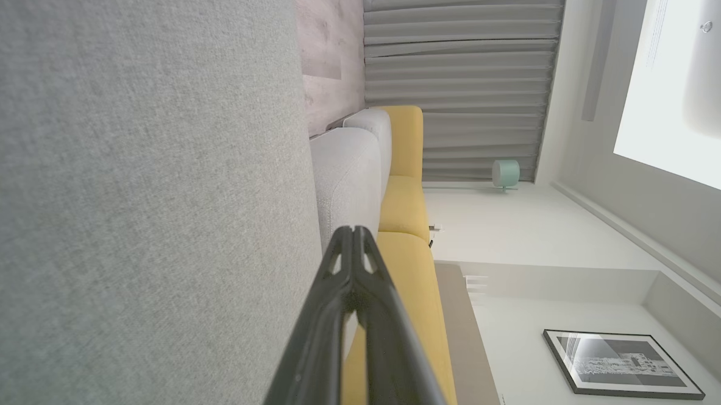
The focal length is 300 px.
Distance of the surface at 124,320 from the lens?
About 0.113m.
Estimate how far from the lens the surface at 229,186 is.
About 0.182m.
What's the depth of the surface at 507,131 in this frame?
About 3.505m.
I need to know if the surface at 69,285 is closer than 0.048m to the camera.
No.
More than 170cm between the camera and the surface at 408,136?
Yes.
